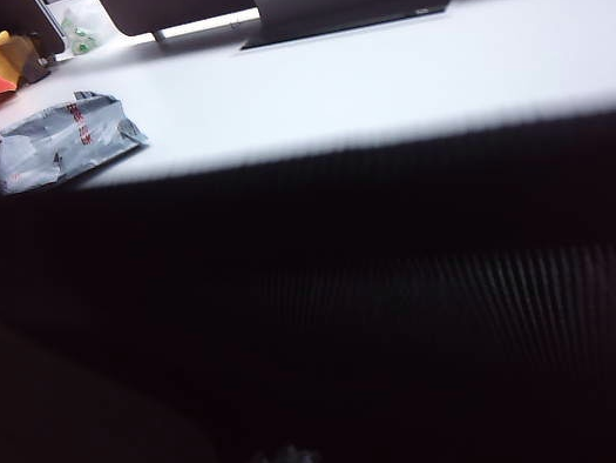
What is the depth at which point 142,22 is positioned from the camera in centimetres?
116.8

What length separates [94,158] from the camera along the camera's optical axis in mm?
772

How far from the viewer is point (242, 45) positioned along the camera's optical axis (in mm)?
958

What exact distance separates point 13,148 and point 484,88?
68.0 cm

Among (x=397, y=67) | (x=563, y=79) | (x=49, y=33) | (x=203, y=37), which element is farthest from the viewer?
(x=49, y=33)

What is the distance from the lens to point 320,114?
2.144 feet

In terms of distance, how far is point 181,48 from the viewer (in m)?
1.076

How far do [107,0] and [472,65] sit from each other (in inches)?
34.86

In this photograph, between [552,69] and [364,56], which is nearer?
[552,69]

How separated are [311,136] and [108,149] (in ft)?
1.083

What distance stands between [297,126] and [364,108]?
0.279 feet

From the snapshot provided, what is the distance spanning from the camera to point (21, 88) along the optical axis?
1.316 metres

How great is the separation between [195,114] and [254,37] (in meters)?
0.257

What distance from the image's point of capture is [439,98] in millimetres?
582

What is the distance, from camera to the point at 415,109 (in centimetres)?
58.3

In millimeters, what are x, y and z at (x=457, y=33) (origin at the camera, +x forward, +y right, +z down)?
(685, 190, -251)

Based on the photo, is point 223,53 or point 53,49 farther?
point 53,49

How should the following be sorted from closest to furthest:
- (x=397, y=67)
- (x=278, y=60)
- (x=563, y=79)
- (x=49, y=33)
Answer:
1. (x=563, y=79)
2. (x=397, y=67)
3. (x=278, y=60)
4. (x=49, y=33)

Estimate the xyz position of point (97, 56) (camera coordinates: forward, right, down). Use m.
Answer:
(1.273, -0.487, -0.404)

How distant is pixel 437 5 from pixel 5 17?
110.9cm

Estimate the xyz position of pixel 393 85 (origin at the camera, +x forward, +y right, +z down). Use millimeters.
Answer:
(643, 103, -175)

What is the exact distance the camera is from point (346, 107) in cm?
64.3
